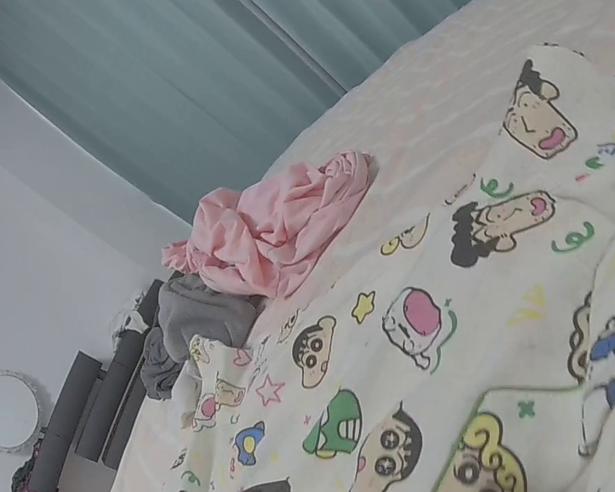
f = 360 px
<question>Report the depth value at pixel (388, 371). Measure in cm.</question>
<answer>18.8 cm.</answer>
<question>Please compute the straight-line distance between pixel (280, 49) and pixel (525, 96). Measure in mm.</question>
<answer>1558 mm.</answer>
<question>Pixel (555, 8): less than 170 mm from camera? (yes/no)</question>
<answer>No.</answer>
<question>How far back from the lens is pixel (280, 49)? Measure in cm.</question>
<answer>151.4 cm.</answer>
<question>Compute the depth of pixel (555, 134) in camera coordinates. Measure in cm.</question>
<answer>14.7 cm.</answer>
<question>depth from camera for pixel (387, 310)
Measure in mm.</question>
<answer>214 mm.</answer>
